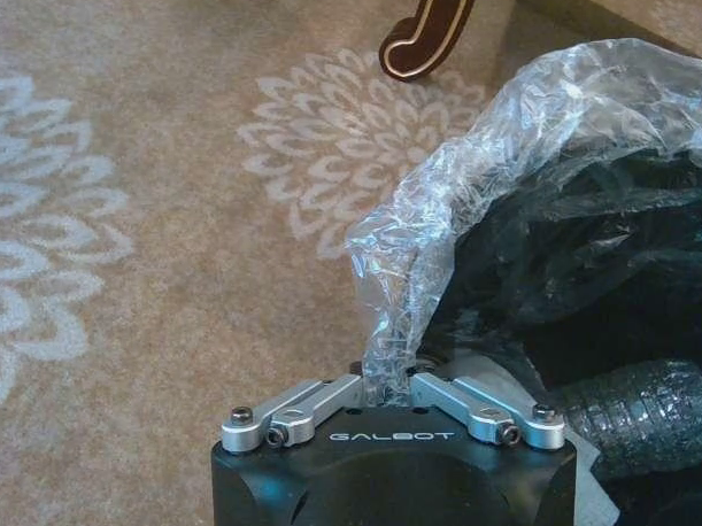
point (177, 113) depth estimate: 53.4 cm
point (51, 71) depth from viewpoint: 51.4 cm
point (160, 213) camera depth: 45.8 cm
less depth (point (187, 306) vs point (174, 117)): point (187, 306)
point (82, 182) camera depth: 45.2 cm
